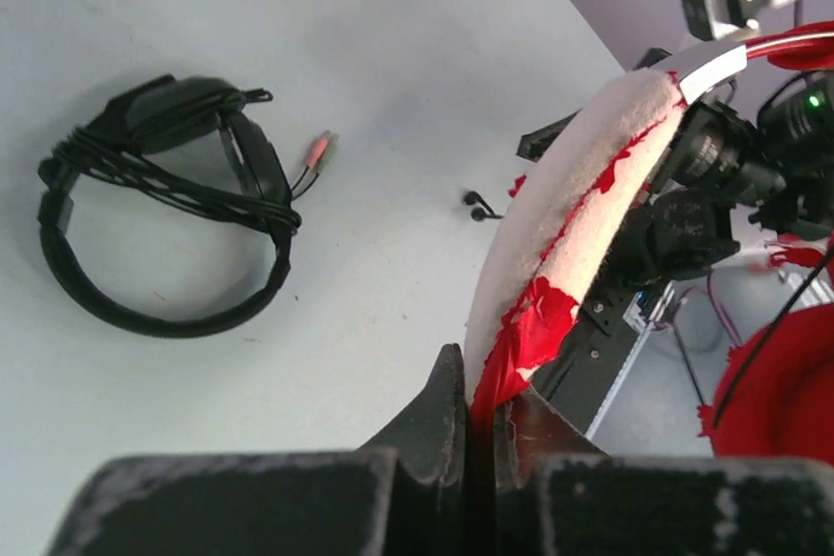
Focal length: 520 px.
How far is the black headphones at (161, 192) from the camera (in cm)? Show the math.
Actual size ≈ 18.1 cm
Opposite edges: (136, 87), (195, 336)
Size in pixels = √((195 - 136)² + (336 - 87)²) = 256 px
Depth = focal length · actual size / size in pixels = 520 · 18.1 / 256 = 36.8 cm
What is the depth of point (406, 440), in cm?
8.0
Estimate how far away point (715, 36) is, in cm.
34.6
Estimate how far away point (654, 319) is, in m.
0.65
